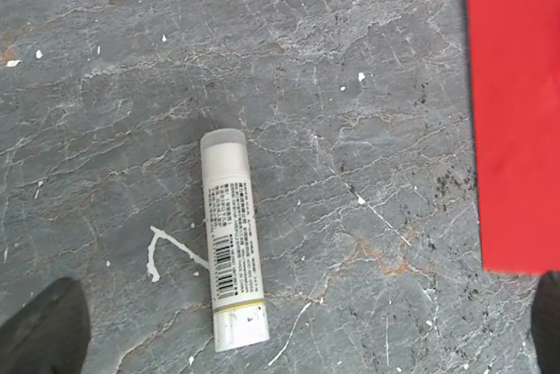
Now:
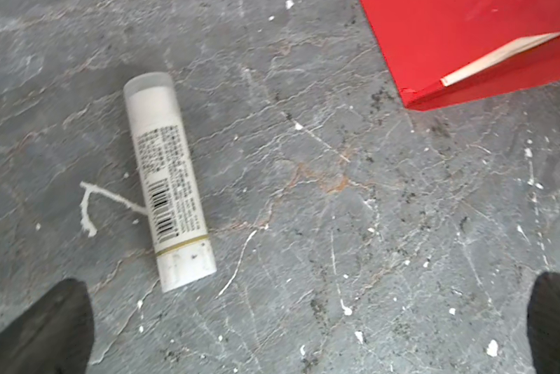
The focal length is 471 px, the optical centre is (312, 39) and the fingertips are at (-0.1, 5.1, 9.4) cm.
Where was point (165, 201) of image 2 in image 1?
[227, 257]
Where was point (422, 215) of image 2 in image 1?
[485, 316]
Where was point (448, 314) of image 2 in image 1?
out of view
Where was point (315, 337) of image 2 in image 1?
out of view
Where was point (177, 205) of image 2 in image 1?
[239, 263]
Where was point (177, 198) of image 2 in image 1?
[240, 256]
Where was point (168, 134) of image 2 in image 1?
[237, 190]
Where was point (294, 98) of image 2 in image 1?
[358, 171]
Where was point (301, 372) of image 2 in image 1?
out of view
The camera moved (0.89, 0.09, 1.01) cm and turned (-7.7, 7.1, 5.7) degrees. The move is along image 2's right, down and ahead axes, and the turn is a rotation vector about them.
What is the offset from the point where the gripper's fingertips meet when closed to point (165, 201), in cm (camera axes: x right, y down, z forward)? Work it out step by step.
In image 1: (227, 257)
Lens distortion: small
Without the rotation = (227, 257) rotated by (7.7, -7.1, -5.7) degrees = (190, 199)
Parallax in x = 190 - 165 = 25 px
Pixels from centre = 190 - 312 = -122 px
Depth = (focal length × move right - pixels from centre × move ahead) / parallax = (471 × 0.89 - (-122) × 1.01) / 25 = (419.19 - (-123.22)) / 25 = 542.41 / 25 = 21.7 cm
Right of the camera ≈ -6.8 cm
Down from the camera ≈ 7.0 cm
Offset = (right, down, depth) - fingertips = (-6.8, 7.0, 21.7) - (-0.1, 5.1, 9.4) = (-6.7, 1.9, 12.3) cm
Would the fingertips close on that exact spot? no
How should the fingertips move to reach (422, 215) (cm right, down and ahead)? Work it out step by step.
In image 1: (485, 316)
Lens distortion: small, but non-square pixels can throw off triangulation
Depth ≈ 27.6 cm
Right of the camera ≈ 6.5 cm
Down from the camera ≈ 9.7 cm
Offset = (right, down, depth) - fingertips = (6.5, 9.7, 27.6) - (-0.1, 5.1, 9.4) = (6.6, 4.6, 18.2) cm
Would the fingertips close on that exact spot? no
